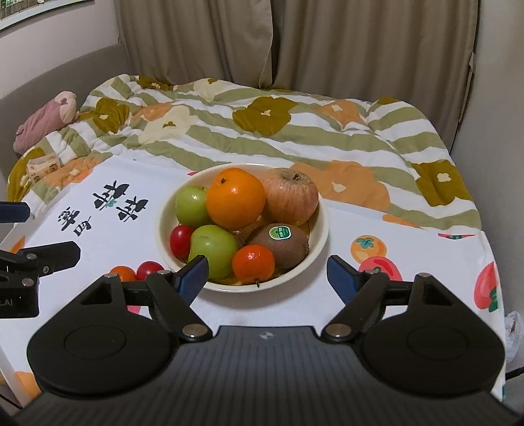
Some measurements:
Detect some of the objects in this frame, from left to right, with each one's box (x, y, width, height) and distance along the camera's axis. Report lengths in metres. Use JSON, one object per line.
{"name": "floral quilt", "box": [8, 75, 473, 161], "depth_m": 0.683}
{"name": "cherry tomato", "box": [110, 265, 27, 17], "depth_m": 0.219}
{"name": "beige curtain", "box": [115, 0, 158, 87], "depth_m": 1.234}
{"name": "cherry tomato", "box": [136, 261, 28, 20], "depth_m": 0.228}
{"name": "white bowl", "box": [155, 164, 174, 129], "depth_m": 0.274}
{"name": "cherry tomato", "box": [169, 225, 24, 34], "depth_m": 0.245}
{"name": "green apple", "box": [175, 185, 38, 45], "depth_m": 0.260}
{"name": "green apple", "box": [188, 225, 51, 54], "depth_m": 0.219}
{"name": "orange fruit", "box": [206, 167, 60, 63], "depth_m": 0.226}
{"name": "orange fruit", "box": [232, 244, 43, 40], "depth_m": 0.205}
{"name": "brown kiwi", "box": [246, 223, 63, 46], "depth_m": 0.232}
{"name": "red apple", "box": [260, 168, 59, 58], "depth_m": 0.253}
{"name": "beige curtain", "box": [272, 0, 206, 148], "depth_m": 0.869}
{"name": "orange fruit", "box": [350, 235, 37, 28], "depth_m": 0.278}

